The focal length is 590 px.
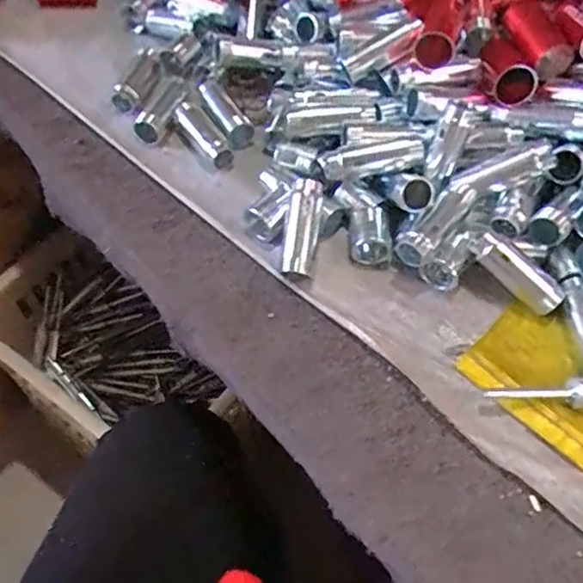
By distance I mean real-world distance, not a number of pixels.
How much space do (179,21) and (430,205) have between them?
1.083ft

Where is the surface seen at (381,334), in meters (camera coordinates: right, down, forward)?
(0.061, 0.030, 0.399)

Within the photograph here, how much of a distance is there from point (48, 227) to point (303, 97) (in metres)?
0.43

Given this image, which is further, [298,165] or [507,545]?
[298,165]

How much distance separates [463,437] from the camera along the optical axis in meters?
0.35

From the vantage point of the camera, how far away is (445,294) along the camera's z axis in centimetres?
41.8

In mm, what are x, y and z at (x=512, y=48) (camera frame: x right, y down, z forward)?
(175, -193, 467)

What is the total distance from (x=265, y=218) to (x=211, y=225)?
50mm

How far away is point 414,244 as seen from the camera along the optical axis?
395mm

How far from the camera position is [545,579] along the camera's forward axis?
0.31 meters

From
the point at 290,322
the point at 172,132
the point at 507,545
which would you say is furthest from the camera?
the point at 172,132

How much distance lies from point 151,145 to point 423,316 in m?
0.27

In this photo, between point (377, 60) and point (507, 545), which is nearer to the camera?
point (507, 545)

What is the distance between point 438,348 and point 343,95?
22.6 cm

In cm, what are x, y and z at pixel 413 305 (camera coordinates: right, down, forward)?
(8.6, 1.0, 41.3)

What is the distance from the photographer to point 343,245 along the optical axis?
17.55 inches

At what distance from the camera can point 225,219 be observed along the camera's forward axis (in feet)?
1.51

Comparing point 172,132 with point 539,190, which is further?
point 172,132

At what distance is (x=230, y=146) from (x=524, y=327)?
270 millimetres

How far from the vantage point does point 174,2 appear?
0.57m

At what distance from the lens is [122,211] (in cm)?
46.2

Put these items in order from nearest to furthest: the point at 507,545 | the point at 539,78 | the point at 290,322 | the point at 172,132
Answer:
the point at 507,545, the point at 290,322, the point at 539,78, the point at 172,132

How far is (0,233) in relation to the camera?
710 mm
